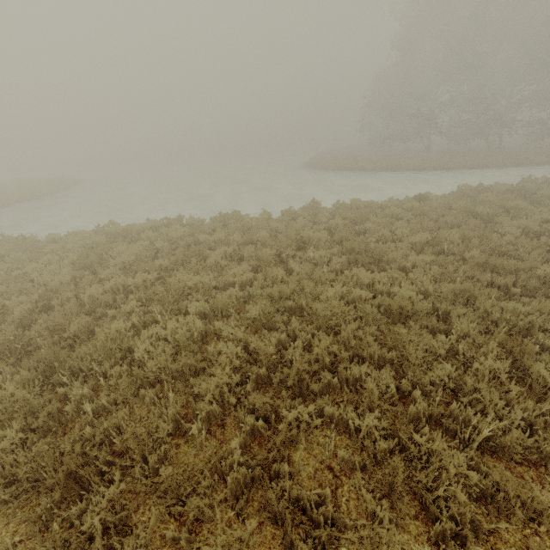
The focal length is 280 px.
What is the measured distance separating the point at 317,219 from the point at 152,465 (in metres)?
9.93

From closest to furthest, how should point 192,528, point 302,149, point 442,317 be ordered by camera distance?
point 192,528 < point 442,317 < point 302,149

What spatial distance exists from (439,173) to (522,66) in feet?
44.5

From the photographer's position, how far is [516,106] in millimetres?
27531

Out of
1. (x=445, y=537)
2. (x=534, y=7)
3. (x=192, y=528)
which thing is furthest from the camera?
(x=534, y=7)

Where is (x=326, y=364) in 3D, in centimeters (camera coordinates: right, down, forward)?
(83, 144, 439)

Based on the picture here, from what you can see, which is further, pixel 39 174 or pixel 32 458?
pixel 39 174

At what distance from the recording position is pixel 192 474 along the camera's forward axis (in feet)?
9.62

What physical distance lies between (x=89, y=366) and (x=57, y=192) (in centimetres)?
2959

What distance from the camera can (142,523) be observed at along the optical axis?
2850mm

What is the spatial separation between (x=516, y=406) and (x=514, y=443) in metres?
0.46

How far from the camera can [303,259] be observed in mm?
8039

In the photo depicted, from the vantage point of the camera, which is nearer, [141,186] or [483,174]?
[483,174]

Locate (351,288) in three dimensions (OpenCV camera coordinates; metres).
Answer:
(1.66, 0.29, 5.94)

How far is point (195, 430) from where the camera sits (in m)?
3.47

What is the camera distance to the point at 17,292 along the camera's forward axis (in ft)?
21.8

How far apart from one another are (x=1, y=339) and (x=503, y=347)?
8.41m

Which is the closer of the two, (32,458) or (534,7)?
(32,458)

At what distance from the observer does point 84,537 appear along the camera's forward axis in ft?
8.46

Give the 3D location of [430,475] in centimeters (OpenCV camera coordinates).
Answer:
(158, 204, 279)

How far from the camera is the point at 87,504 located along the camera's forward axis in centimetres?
292

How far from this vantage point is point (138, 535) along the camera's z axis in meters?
2.58
